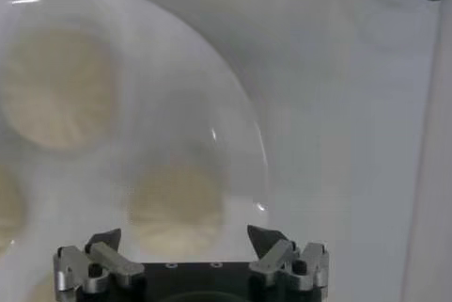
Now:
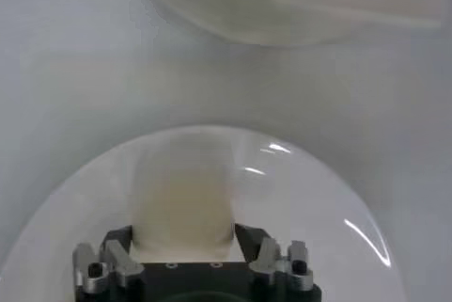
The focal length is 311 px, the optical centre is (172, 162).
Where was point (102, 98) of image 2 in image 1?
out of view
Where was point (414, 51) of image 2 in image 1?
out of view
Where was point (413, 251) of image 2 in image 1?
[283, 143]
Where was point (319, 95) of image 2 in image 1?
out of view
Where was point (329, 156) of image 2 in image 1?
[216, 44]
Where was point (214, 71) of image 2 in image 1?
out of view
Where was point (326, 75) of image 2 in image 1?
out of view
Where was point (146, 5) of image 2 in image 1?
out of view
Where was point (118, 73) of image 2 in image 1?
out of view
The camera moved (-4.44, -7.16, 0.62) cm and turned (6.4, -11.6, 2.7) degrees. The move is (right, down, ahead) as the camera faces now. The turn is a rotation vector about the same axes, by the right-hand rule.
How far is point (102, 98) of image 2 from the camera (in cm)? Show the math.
Same point in image 1: out of view, so can't triangulate
Estimated depth ≈ 24.8 cm
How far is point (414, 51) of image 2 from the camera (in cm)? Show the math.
Same point in image 1: out of view, so can't triangulate
Estimated depth ≈ 27.5 cm
